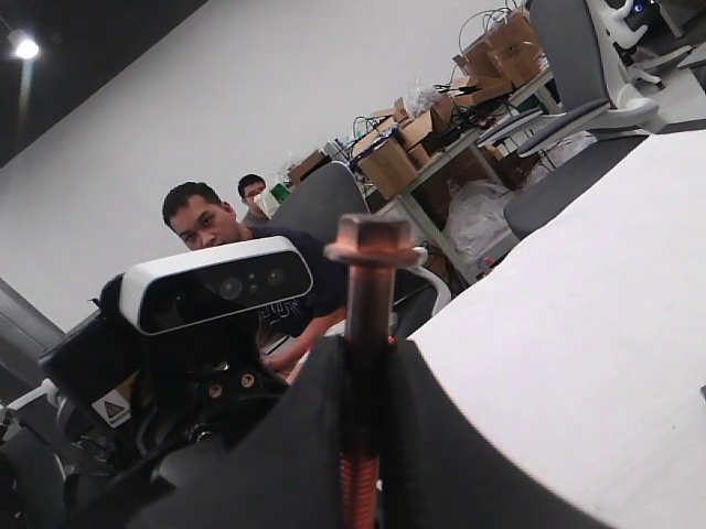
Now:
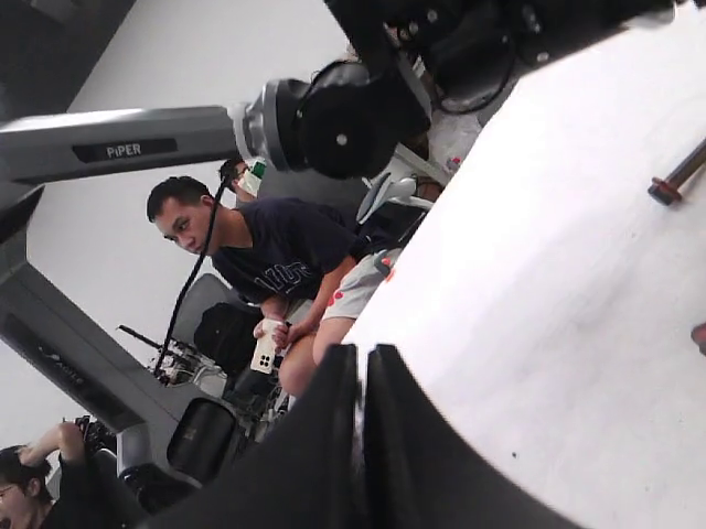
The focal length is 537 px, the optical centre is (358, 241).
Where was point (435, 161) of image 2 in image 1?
[449, 235]
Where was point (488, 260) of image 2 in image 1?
[506, 386]
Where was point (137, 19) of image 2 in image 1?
[205, 20]
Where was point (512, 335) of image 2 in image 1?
hidden
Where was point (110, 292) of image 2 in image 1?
[96, 268]
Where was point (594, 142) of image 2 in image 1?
[645, 305]
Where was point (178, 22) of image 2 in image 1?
[243, 34]
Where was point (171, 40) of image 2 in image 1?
[231, 48]
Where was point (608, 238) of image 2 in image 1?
[647, 419]
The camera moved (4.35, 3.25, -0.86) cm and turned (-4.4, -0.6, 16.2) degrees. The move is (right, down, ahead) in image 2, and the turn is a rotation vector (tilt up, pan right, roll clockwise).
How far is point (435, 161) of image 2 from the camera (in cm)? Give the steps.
Match in image 1: (449, 235)
Lens distortion: small
Without the rotation = (449, 235) rotated by (4.4, 0.6, -16.2) degrees = (444, 168)
Disparity in x = 444 − 435 = 9 px, too small to triangulate
Estimated depth ≈ 237.8 cm
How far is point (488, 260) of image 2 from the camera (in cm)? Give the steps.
Match in image 1: (506, 386)
Lens distortion: small
Without the rotation = (506, 386) rotated by (4.4, 0.6, -16.2) degrees = (538, 297)
Disparity in x = 538 − 488 = 50 px
Pixels from centre = 538 − 358 = 180 px
Depth = (focal length × move right − pixels from centre × move ahead) ÷ disparity = (537 × 4.35 − 180 × (-0.86)) ÷ 50 = (2335.95 − (-154.8)) ÷ 50 = 2490.75 ÷ 50 = 49.8 cm
